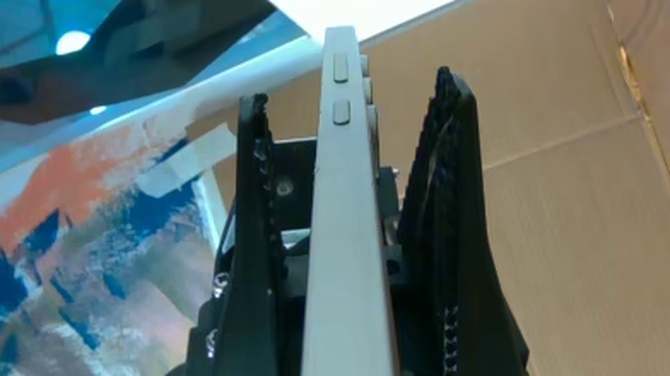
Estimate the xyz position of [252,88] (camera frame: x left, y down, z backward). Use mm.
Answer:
(118, -142, -805)

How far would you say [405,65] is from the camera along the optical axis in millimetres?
745

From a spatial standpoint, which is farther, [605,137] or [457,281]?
[605,137]

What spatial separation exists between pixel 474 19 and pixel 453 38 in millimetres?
34

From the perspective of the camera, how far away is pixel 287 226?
210 mm

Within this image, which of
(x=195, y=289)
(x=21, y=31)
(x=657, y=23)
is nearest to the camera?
(x=657, y=23)

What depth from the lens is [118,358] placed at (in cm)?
84.6

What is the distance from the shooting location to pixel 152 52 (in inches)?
28.72

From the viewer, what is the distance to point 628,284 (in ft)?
2.113

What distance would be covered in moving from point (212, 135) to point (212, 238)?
149 mm

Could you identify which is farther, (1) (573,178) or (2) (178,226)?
(2) (178,226)

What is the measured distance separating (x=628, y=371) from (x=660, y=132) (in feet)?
0.925

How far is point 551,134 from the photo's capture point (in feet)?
2.247

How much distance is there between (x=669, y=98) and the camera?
559 millimetres

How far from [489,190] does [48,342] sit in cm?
72.9

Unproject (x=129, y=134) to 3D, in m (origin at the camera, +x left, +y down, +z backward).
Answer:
(0.317, -0.082, -0.864)

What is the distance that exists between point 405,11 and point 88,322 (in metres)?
0.666

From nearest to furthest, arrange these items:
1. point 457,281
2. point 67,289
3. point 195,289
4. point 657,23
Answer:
point 457,281 < point 657,23 < point 195,289 < point 67,289

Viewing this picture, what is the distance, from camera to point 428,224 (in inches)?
5.00

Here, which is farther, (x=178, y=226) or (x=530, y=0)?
(x=178, y=226)

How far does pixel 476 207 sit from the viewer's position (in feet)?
0.378

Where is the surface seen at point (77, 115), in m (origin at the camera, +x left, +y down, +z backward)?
(0.381, -0.107, -0.833)

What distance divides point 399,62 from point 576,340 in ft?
1.379
